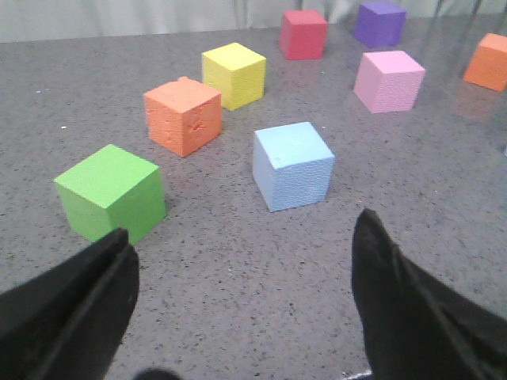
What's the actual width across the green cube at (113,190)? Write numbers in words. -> Ten centimetres.
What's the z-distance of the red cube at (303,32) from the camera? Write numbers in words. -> Sixty-two centimetres.
